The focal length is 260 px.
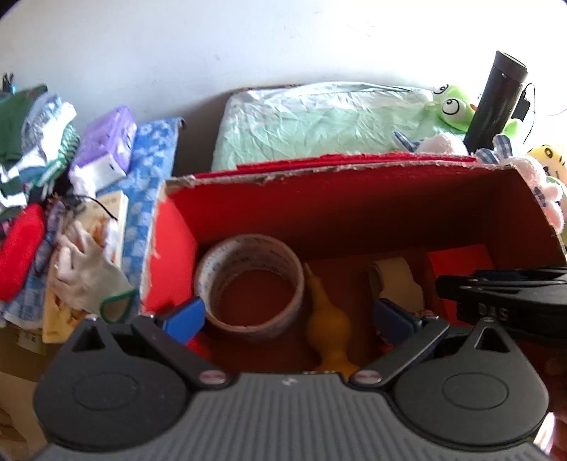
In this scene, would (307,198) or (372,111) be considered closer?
(307,198)

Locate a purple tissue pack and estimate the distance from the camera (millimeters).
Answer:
[106, 142], 321 millimeters

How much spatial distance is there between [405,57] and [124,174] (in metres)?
0.60

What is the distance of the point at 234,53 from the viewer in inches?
16.83

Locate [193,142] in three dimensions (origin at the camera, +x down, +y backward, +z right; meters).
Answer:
(-0.230, -0.593, -0.244)

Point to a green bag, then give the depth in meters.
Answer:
[319,121], 0.408 meters

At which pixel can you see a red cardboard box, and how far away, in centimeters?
[319,199], 18.6 centimeters

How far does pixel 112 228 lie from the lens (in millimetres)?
277

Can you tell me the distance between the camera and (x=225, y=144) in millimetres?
378

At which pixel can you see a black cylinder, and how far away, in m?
[496,103], 0.274 m

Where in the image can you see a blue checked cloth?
[152,170]

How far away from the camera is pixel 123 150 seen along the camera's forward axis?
0.36m

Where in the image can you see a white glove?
(89, 273)

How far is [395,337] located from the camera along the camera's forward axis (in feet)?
0.35

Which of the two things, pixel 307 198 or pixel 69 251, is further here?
pixel 69 251

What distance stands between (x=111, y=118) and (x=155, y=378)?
48.4cm

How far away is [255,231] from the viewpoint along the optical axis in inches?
8.33

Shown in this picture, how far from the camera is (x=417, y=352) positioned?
0.228 ft

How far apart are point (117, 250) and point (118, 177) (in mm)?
146

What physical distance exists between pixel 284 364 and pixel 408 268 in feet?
0.46

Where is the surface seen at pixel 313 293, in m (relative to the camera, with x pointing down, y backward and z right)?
(0.049, -0.222, 0.019)

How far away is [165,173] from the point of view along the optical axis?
1.202ft

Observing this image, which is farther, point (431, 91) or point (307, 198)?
point (431, 91)
